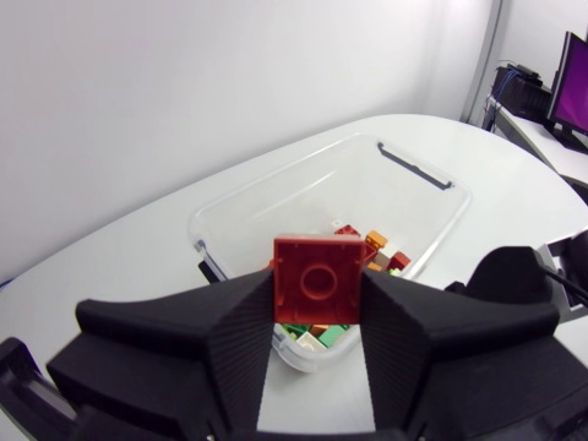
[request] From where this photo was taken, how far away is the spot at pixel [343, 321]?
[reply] From where the picture was taken, the spot at pixel [343, 321] is about 10.0 cm away.
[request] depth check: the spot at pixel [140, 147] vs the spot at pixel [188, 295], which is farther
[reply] In this photo, of the spot at pixel [140, 147] and the spot at pixel [188, 295], the more distant one is the spot at pixel [140, 147].
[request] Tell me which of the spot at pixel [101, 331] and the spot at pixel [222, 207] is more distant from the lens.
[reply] Between the spot at pixel [101, 331] and the spot at pixel [222, 207], the more distant from the lens is the spot at pixel [222, 207].
